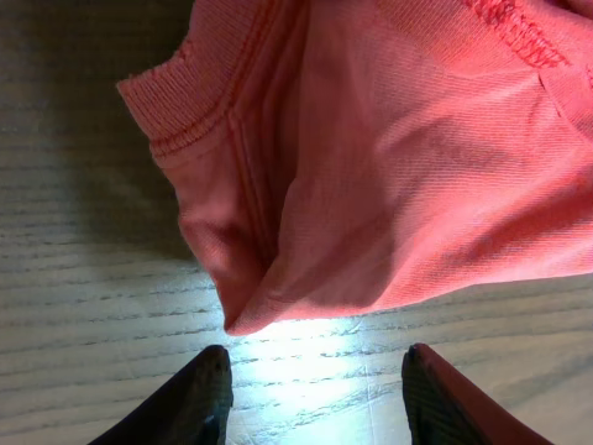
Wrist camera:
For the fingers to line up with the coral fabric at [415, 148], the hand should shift 0.023m to the right.
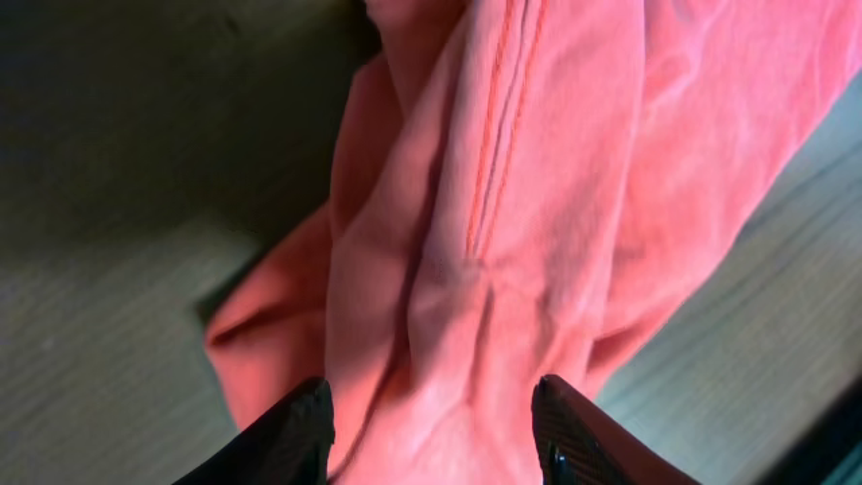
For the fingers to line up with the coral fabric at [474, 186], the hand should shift 0.011m to the right.
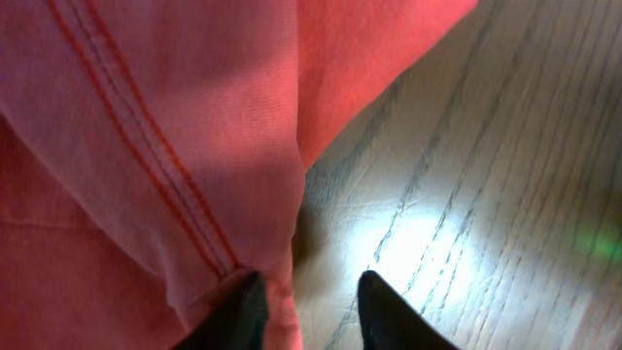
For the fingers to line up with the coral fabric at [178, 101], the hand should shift 0.033m to the left.
